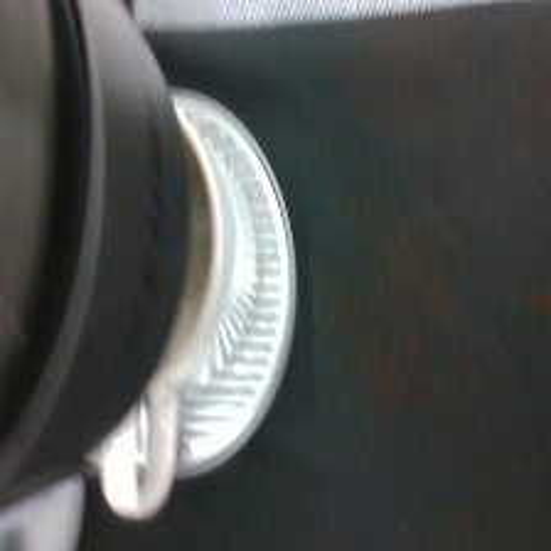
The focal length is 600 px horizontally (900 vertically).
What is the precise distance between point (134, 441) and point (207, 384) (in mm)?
79

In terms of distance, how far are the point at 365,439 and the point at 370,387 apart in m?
0.021

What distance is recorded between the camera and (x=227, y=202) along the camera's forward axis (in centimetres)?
31.1

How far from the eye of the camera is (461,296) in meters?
0.367

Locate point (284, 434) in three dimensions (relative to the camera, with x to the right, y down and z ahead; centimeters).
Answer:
(0.0, 6.5, 37.2)

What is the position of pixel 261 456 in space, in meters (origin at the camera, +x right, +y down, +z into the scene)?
(-0.014, 0.074, 0.373)

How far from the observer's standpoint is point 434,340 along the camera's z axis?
1.204 ft

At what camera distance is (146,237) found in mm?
150

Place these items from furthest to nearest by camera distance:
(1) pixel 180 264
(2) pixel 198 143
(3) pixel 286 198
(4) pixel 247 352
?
1. (3) pixel 286 198
2. (4) pixel 247 352
3. (2) pixel 198 143
4. (1) pixel 180 264

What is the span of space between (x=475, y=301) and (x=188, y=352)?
0.606 ft

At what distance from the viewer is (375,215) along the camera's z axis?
1.228 ft

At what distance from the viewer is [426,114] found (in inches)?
14.74

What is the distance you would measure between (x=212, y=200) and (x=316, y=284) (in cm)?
11.9

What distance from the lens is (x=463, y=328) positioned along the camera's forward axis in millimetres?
366

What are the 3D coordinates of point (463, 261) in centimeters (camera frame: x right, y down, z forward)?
(10.9, -0.6, 36.8)

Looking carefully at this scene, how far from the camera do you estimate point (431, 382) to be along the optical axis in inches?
14.40

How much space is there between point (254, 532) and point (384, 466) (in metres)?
0.084

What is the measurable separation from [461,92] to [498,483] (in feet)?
0.519

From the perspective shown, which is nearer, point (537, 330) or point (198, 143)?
point (198, 143)

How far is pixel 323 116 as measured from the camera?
0.380m

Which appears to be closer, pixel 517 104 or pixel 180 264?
pixel 180 264

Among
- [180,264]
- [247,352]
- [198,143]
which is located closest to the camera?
[180,264]

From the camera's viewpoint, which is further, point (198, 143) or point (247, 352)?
point (247, 352)
